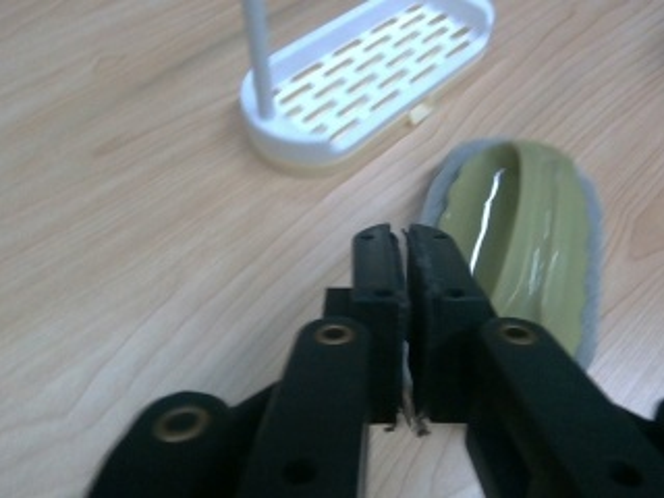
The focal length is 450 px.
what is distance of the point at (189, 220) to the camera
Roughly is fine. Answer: 22 centimetres.
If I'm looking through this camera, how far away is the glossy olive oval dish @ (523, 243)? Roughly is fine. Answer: 15 centimetres.
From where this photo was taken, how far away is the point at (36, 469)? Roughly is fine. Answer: 17 centimetres.
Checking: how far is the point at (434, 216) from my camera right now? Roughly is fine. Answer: 19 centimetres.
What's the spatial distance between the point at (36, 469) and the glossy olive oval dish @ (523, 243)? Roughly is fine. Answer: 19 centimetres.
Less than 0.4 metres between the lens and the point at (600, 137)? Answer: Yep.
